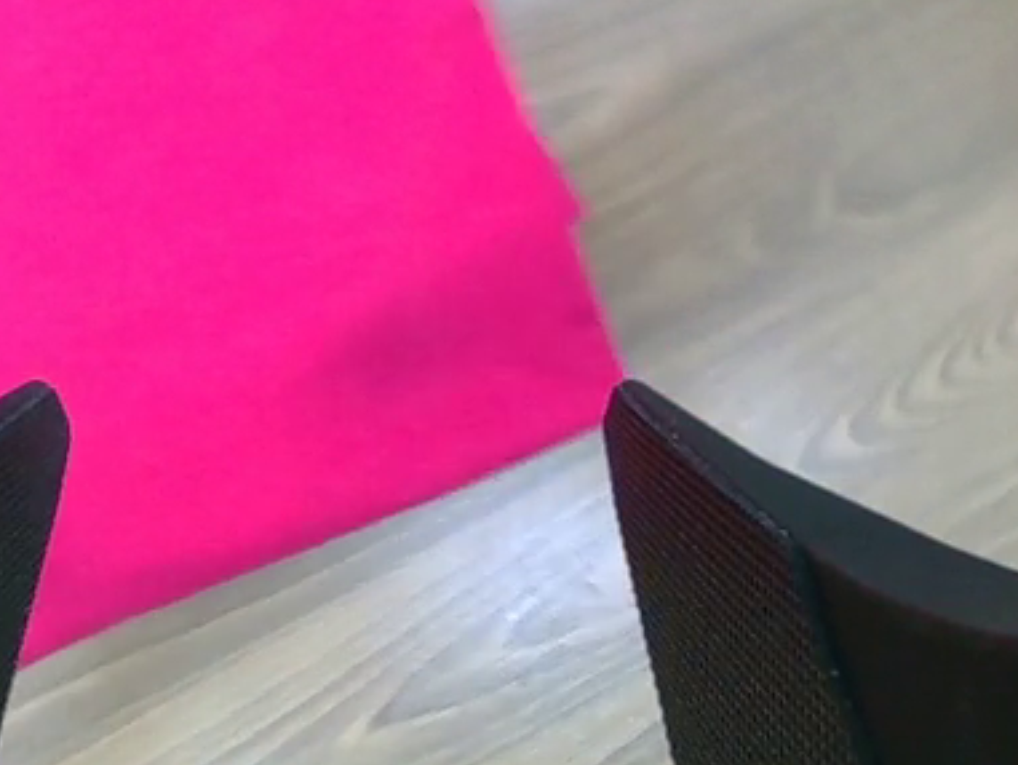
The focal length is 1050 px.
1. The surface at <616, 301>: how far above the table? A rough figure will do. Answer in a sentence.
It's 0 inches up.
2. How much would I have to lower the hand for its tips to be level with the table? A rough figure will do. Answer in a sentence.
I'd estimate 6 inches.
